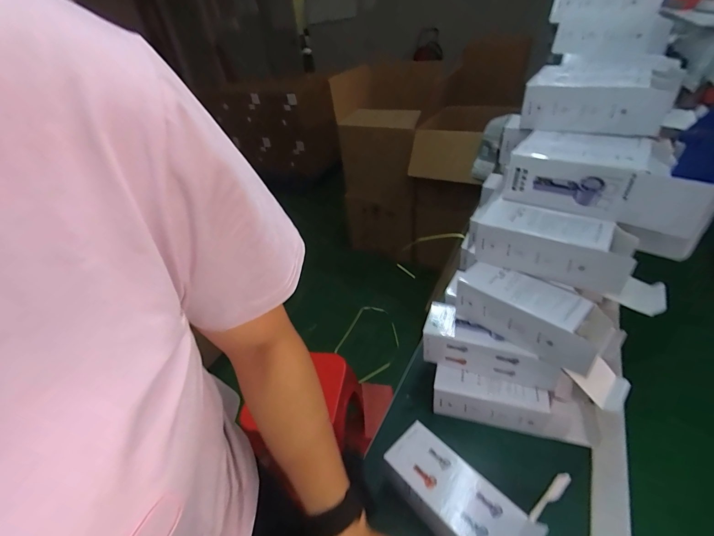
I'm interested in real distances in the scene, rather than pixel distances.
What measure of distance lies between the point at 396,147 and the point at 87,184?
174.3 centimetres

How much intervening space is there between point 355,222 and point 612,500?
1.92 m

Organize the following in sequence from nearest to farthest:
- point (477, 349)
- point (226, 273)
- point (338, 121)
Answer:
point (226, 273) < point (477, 349) < point (338, 121)

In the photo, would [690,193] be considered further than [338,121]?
No

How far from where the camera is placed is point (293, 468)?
1.135 ft

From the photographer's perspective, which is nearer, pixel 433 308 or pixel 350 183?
pixel 433 308

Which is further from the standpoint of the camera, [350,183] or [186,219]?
[350,183]

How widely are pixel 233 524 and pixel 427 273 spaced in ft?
5.34

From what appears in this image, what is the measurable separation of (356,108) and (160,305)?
2093mm

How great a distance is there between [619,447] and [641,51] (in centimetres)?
67.0

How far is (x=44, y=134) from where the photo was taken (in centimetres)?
12.7

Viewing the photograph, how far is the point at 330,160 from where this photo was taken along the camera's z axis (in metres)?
2.35

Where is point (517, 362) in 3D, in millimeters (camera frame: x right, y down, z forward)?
(230, 136, 483)

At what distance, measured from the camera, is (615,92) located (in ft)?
1.56

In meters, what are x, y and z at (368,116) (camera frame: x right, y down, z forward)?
(0.067, -0.867, 1.934)

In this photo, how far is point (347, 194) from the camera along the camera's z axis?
7.380 feet

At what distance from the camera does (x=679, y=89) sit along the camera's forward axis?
1.997ft

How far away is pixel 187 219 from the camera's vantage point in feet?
0.60

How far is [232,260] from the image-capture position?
0.780ft

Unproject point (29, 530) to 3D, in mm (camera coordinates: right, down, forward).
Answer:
(-115, 92, 119)

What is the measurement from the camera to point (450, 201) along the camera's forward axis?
1660mm

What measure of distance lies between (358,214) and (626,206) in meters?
1.80

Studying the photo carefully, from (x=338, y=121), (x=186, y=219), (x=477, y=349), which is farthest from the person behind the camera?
(x=338, y=121)
